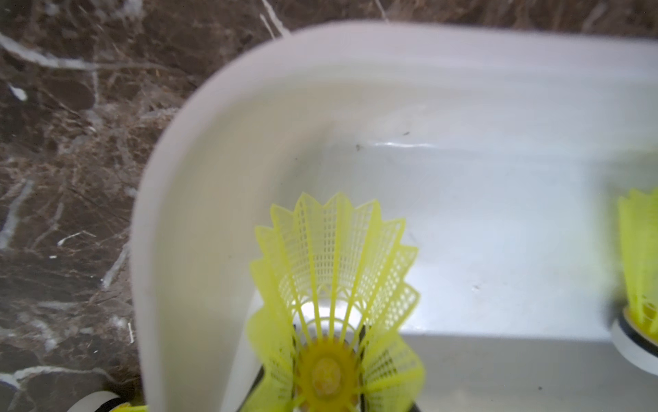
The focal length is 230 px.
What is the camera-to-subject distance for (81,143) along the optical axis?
0.106 m

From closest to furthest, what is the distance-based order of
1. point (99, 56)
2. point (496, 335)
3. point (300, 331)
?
point (300, 331), point (99, 56), point (496, 335)

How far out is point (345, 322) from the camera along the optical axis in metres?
0.074

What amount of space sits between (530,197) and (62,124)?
21.7 centimetres

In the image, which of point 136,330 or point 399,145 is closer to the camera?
point 399,145

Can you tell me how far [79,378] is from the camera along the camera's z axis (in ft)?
0.444

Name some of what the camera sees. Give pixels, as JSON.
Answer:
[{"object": "shuttlecock", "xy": [334, 285]}]

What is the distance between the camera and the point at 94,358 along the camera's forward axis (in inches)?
5.21

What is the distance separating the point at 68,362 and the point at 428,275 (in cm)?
20.9

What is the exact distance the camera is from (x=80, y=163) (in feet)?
0.353

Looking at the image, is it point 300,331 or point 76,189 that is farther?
point 76,189

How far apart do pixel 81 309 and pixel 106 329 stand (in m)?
0.016

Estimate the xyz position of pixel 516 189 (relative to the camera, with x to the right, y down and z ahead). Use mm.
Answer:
(88, -7, 106)

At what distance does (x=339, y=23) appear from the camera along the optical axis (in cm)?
9.5

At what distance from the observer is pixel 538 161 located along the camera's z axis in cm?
10.2

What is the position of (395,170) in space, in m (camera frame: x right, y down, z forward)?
(0.032, -0.015, 0.104)

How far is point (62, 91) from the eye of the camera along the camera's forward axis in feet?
0.330

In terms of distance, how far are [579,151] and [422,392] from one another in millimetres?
139
